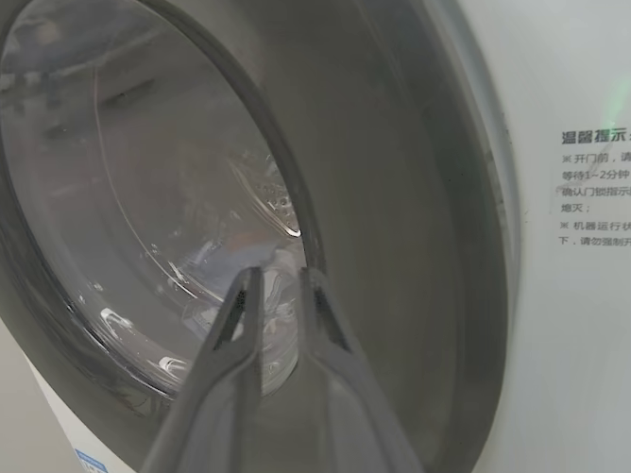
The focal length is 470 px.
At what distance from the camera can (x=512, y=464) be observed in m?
0.279

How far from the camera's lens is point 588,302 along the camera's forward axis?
0.718 feet

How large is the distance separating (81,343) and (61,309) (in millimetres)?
35

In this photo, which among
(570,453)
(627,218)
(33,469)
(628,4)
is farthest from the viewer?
(33,469)

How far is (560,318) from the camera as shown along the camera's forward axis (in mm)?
229

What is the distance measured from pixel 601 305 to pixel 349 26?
163mm

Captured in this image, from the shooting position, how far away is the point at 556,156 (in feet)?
0.658

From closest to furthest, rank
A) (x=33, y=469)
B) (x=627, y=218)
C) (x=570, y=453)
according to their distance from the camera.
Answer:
(x=627, y=218)
(x=570, y=453)
(x=33, y=469)

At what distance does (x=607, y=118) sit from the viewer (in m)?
0.185

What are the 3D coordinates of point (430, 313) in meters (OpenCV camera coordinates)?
(0.045, 0.031, 0.191)

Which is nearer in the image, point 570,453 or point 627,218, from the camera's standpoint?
point 627,218

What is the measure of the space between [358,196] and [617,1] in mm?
110

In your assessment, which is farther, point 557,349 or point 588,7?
point 557,349

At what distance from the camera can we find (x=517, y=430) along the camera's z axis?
26.7 centimetres

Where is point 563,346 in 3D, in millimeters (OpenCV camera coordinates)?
(118, 53, 234)

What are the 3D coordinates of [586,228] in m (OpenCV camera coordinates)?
(0.112, -0.003, 0.205)

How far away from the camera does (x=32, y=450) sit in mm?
795

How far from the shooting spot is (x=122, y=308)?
1.261 ft

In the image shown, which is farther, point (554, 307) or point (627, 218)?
point (554, 307)

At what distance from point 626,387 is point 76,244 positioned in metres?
0.387

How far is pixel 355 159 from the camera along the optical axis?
7.04 inches

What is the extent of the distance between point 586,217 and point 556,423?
0.118 metres

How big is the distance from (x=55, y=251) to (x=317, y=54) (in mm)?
318
